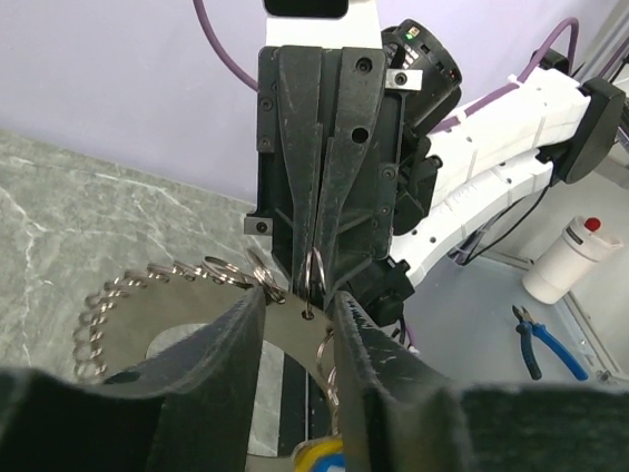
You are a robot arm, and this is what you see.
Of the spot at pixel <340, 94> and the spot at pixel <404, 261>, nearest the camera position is the spot at pixel <340, 94>.
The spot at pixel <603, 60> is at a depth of 62 cm.
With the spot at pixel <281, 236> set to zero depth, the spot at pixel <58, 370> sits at 19 cm.
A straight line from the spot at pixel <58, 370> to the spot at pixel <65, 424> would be 45 cm long.
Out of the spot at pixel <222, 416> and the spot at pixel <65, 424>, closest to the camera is the spot at pixel <65, 424>.
